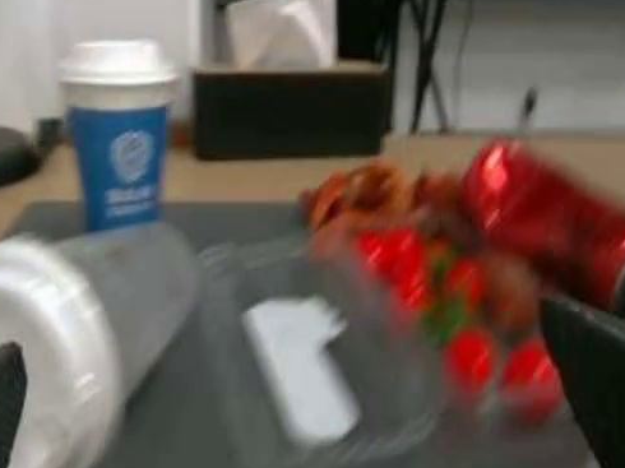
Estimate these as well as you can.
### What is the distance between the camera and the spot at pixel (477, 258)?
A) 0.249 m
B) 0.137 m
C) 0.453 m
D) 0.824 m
C)

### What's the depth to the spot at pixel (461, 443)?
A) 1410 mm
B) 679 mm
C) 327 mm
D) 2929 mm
C)

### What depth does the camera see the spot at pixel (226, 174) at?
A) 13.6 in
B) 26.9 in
B)

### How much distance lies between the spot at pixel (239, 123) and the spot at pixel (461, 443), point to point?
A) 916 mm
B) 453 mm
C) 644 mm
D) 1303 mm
B)

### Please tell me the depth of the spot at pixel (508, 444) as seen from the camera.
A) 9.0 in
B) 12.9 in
B)

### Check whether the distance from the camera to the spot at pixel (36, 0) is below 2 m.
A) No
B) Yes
B)

